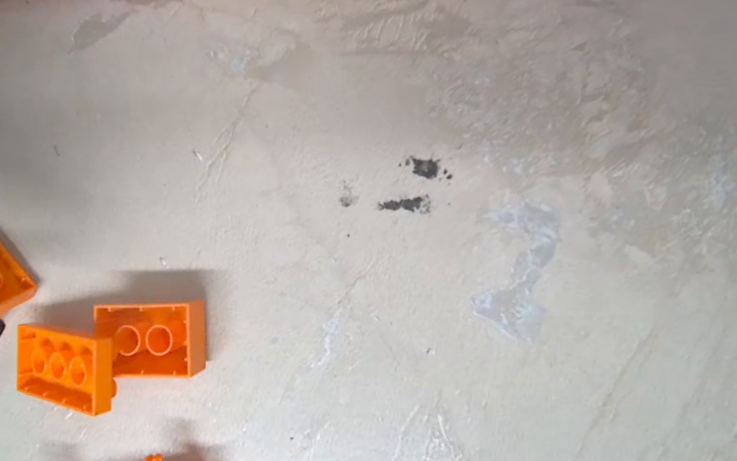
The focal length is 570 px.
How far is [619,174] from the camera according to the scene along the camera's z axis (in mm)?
263

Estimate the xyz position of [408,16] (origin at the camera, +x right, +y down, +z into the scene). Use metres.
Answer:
(0.017, -0.094, 0.272)

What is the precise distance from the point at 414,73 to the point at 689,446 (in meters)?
0.191

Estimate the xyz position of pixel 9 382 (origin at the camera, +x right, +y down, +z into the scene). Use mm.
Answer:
(-190, 75, 286)

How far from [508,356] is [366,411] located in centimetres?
6.8

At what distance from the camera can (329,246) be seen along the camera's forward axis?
0.273 m

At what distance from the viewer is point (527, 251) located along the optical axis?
26.6cm

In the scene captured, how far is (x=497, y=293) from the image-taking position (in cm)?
26.6

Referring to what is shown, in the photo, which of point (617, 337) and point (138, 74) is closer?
point (617, 337)

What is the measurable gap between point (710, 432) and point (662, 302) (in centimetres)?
5.3

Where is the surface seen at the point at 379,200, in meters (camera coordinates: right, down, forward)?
(0.003, -0.013, 0.272)

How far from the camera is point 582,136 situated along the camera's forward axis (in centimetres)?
26.5

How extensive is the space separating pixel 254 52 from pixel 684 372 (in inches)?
9.27

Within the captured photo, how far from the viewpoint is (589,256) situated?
26.4 centimetres

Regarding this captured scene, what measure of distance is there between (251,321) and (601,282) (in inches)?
6.27

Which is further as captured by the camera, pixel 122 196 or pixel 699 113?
pixel 122 196

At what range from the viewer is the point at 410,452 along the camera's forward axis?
0.879 ft

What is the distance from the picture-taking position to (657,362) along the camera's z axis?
260 mm

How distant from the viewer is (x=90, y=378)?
251mm

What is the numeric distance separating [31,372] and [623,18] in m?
0.322
